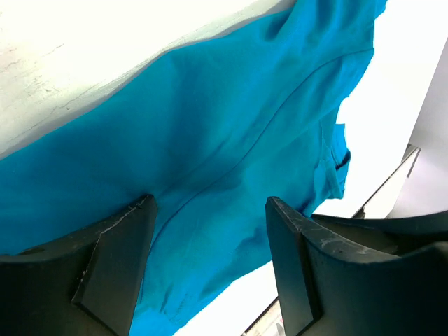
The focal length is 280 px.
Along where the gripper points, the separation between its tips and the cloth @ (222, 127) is 1.3 in.
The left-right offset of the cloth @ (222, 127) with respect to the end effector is 0.3 in to the right.
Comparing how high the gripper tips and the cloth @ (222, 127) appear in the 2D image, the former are lower.
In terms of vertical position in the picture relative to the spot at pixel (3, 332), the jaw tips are further up.
